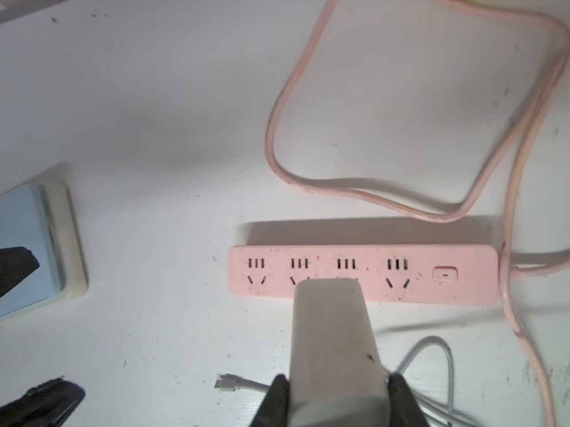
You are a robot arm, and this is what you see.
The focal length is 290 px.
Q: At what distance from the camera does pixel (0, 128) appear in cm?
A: The distance from the camera to pixel (0, 128) is 46.4 cm.
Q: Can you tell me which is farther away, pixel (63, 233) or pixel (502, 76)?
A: Ranking pixel (63, 233) and pixel (502, 76) by depth, the farther comes out as pixel (63, 233).
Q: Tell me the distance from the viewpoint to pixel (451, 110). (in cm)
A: Pixel (451, 110) is at a depth of 23.1 cm.
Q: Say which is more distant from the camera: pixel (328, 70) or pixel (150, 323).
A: Of pixel (328, 70) and pixel (150, 323), the camera is farther from pixel (150, 323).
